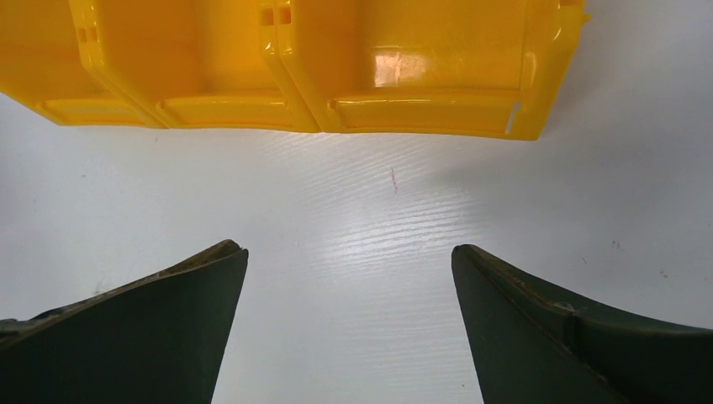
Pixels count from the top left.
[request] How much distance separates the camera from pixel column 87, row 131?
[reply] Approx. 335mm.
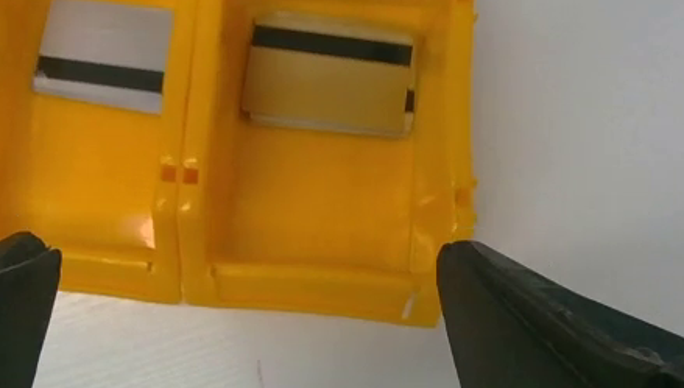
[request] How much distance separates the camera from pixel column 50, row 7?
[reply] Approx. 340mm.
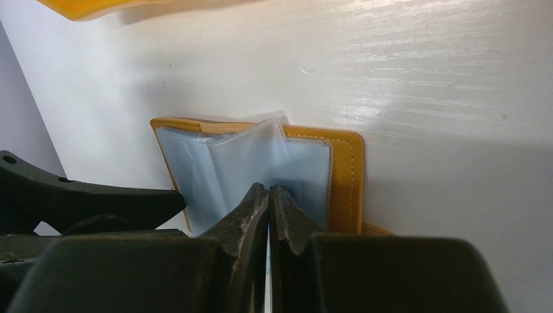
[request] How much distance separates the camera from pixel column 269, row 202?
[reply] Approx. 130mm.
